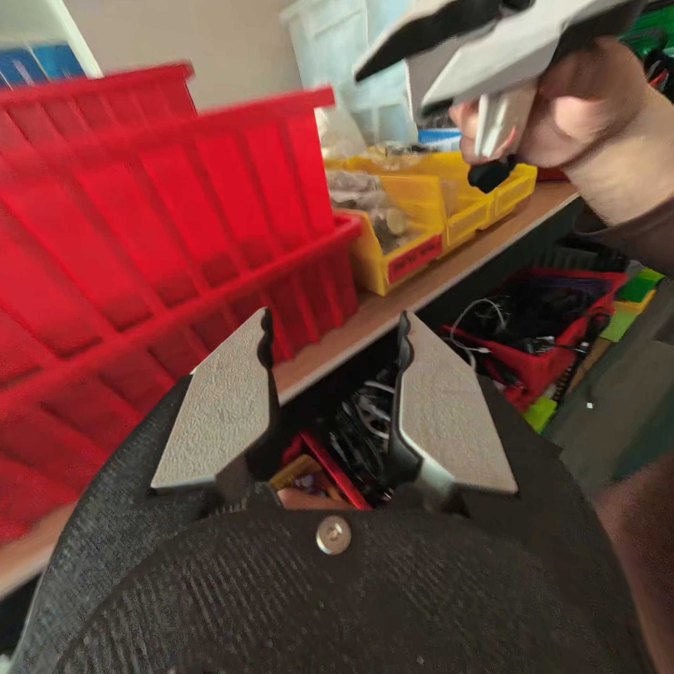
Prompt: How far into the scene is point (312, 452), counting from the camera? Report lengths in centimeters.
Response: 53.4 cm

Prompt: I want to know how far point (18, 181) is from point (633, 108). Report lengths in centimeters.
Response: 34.7 cm

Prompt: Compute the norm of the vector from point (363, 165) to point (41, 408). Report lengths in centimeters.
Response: 50.5 cm

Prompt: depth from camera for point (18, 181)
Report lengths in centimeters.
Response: 12.6 cm

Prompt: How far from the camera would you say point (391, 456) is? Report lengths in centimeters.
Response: 7.8 cm

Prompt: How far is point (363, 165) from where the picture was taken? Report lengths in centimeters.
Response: 47.8 cm

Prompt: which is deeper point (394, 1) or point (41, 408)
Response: Point (394, 1)

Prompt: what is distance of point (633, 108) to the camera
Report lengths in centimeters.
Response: 18.3 cm

